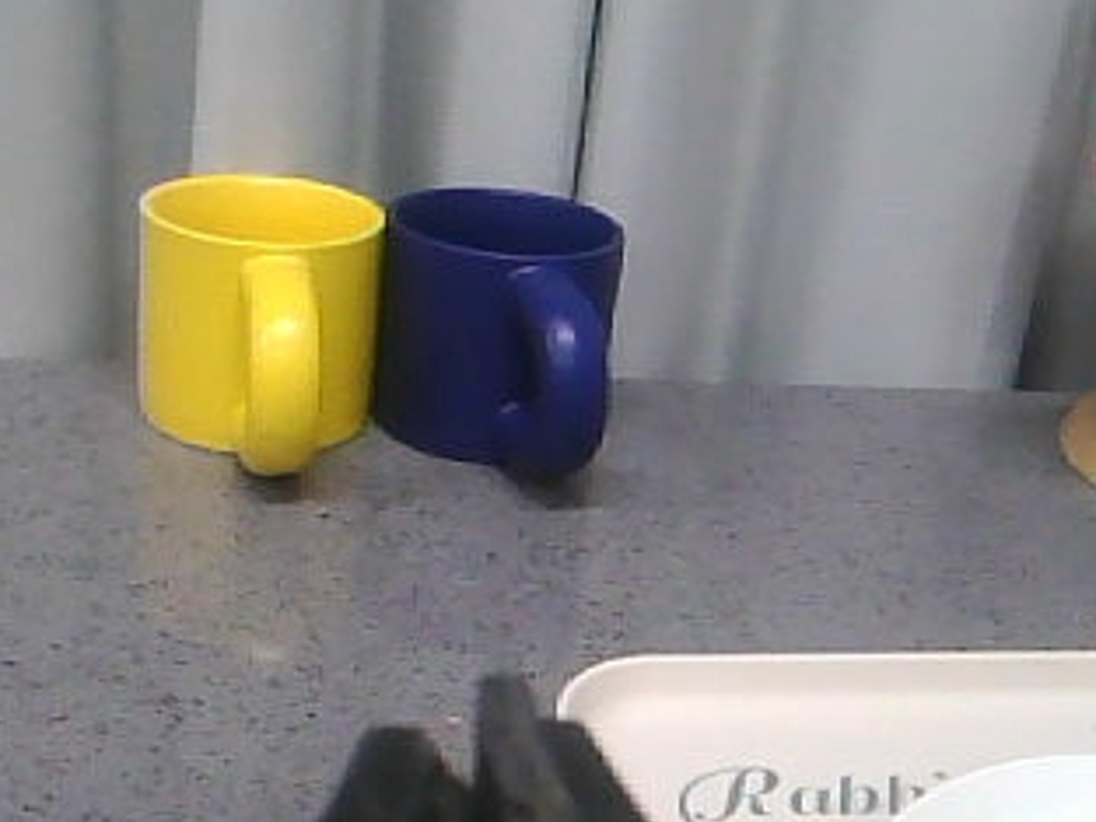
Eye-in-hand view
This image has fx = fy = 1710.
<question>After rotating the frame by 180°, which direction from the yellow mug at pixel x=257, y=341, left or right, would you look to find the blue mug at pixel x=498, y=299?</question>
<answer>Left</answer>
<question>To close the gap between the blue mug at pixel x=498, y=299 and the yellow mug at pixel x=257, y=341 by moving only the blue mug at pixel x=498, y=299, which way should the arm slide it in the image, left or right?</question>
<answer>Left</answer>
